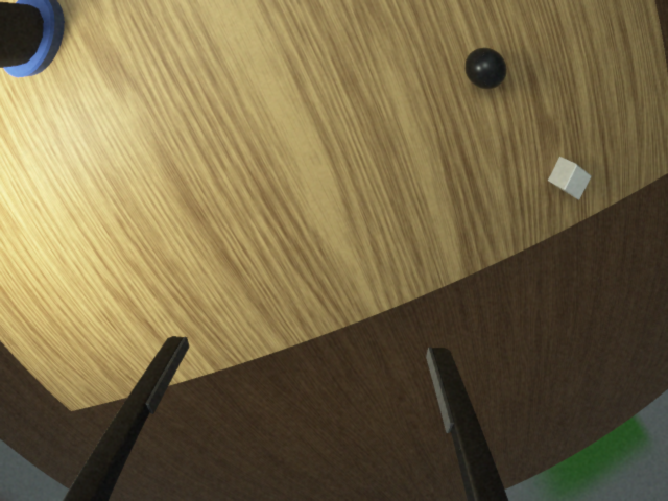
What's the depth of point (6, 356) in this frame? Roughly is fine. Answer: 142 centimetres
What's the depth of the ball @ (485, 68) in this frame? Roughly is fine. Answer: 25 centimetres
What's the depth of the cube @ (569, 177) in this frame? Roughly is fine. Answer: 31 centimetres
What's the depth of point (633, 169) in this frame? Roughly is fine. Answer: 34 centimetres
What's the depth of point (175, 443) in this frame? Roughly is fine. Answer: 186 centimetres
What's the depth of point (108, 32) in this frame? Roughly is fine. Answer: 23 centimetres
